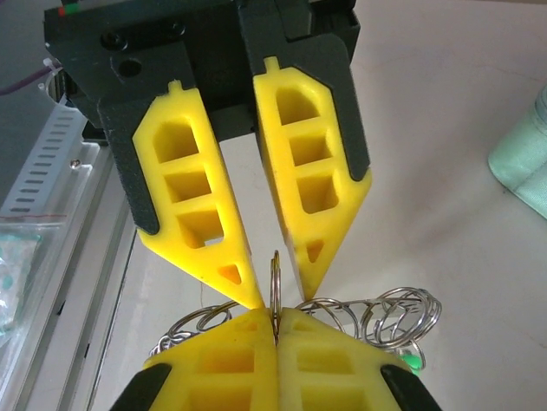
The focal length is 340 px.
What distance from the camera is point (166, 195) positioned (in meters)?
0.090

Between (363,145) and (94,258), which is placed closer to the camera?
(363,145)

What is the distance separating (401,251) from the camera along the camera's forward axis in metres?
0.313

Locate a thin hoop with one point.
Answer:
[390,313]

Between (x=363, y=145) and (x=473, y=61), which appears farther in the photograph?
(x=473, y=61)

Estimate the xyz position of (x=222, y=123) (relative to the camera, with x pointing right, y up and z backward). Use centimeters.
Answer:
(-2.0, 3.3, -13.5)

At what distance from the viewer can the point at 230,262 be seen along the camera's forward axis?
92 mm

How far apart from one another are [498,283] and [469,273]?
0.083 ft

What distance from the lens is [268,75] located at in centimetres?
9.2

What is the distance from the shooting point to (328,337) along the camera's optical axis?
7.4 cm

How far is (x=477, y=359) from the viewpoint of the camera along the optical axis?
266 millimetres

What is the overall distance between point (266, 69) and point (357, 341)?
0.234ft

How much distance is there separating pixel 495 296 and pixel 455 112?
0.231 metres

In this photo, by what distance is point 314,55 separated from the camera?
3.66 inches

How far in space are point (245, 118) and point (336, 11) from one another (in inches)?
1.97

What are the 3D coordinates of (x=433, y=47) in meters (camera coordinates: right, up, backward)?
(0.232, 0.229, -0.489)

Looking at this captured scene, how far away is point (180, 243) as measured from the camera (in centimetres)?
9.0

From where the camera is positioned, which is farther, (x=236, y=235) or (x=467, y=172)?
(x=467, y=172)

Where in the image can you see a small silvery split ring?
[275,272]
